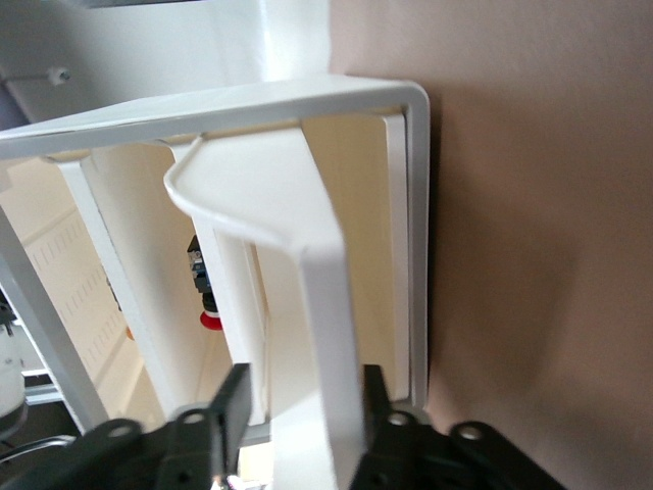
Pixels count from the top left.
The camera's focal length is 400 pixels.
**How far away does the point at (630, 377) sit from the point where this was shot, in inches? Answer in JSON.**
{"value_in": 4.9}

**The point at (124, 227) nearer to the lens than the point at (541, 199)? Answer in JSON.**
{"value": false}

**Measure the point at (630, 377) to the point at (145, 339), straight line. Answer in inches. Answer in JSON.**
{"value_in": 11.4}

